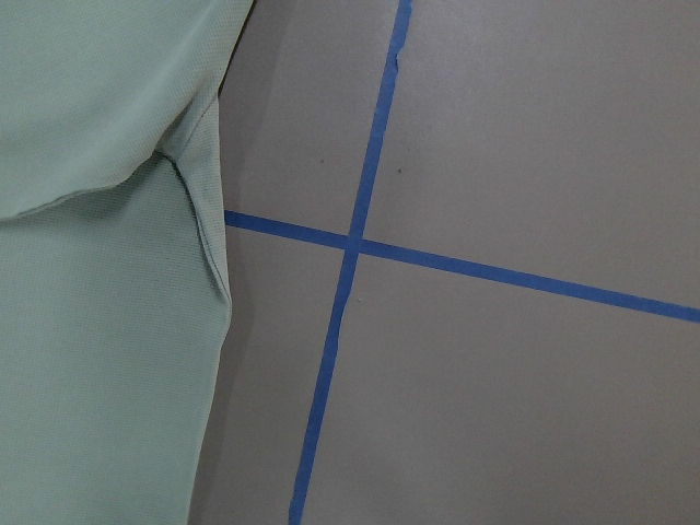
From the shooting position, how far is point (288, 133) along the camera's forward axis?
35.2 centimetres

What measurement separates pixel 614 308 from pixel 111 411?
363 millimetres

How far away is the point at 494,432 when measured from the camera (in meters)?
0.365

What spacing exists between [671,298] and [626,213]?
71mm

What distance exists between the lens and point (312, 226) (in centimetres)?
35.4

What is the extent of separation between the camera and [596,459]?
1.216ft

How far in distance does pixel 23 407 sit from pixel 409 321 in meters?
0.267

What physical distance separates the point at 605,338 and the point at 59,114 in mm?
411

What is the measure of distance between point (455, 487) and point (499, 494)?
3.3 cm

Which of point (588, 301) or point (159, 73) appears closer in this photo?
point (159, 73)

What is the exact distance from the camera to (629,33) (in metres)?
0.368

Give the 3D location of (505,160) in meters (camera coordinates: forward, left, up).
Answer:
(0.363, -0.111, 0.072)

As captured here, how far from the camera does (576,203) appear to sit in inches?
14.44

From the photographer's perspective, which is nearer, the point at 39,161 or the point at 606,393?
the point at 39,161

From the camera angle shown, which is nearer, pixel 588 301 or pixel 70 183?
pixel 70 183

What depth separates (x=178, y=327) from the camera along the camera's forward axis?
1.141 feet

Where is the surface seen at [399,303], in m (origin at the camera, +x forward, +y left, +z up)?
(0.359, -0.034, -0.030)

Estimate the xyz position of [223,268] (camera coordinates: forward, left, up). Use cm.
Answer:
(34.1, 8.6, -0.5)

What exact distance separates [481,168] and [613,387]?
0.187m

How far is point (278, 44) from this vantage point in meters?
0.351

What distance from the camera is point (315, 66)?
352 millimetres
